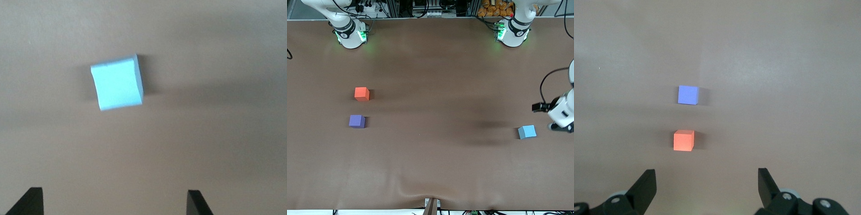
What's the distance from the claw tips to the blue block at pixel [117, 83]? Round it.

18 cm

